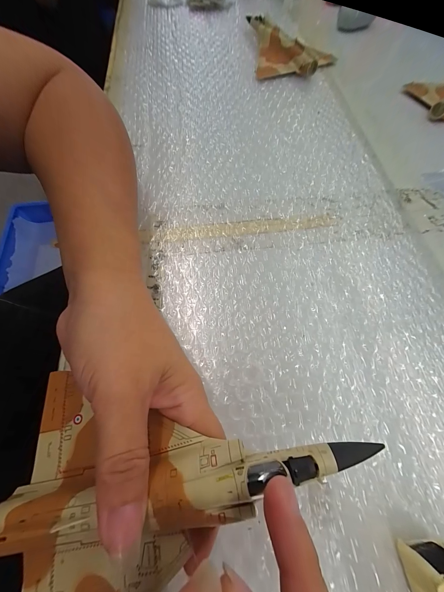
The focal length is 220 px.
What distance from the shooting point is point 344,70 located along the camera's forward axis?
436mm

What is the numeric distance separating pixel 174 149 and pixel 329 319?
0.740 ft

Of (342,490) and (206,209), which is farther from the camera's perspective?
(206,209)

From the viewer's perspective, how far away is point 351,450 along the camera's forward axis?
0.323ft

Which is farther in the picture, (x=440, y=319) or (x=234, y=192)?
(x=234, y=192)

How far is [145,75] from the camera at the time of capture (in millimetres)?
295

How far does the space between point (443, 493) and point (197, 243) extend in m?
0.220

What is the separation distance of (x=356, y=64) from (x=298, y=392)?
0.643 meters

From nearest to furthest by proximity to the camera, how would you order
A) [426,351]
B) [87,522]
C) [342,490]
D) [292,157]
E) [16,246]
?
[87,522] < [342,490] < [426,351] < [292,157] < [16,246]

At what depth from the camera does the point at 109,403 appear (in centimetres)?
8.5

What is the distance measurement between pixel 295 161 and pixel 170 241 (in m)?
0.153

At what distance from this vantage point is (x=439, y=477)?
4.89 inches

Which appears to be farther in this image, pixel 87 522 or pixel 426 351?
pixel 426 351

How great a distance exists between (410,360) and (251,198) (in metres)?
0.178

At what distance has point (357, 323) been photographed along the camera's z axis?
0.159 metres

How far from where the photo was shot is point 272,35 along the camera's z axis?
29.6 centimetres

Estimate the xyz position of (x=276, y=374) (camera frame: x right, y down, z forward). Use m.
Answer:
(0.036, 0.052, 0.146)

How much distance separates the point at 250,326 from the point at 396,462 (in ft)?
0.374

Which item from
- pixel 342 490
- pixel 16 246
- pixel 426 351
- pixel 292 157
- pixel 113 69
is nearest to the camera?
pixel 342 490

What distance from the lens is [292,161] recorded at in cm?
22.4

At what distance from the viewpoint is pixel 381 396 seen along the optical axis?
0.462 feet

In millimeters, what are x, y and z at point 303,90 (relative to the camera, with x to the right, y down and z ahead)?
(101, -255, 273)

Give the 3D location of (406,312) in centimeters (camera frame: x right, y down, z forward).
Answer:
(13.5, 1.2, 16.1)
